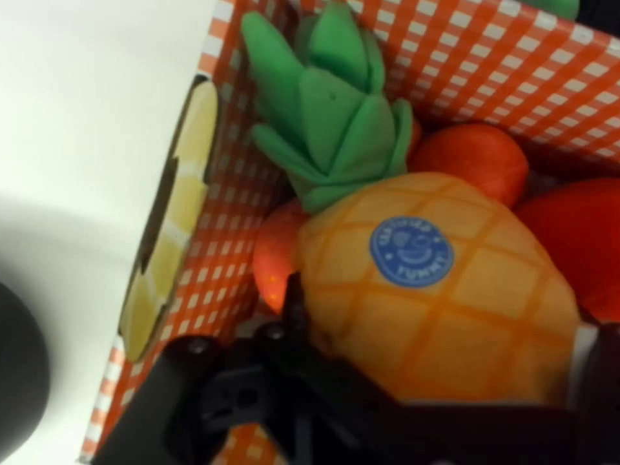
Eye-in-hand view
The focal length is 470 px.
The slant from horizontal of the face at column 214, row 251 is 72 degrees.
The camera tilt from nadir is 12 degrees.
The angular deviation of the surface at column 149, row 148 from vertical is 90 degrees.
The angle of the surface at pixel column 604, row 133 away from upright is 18 degrees.
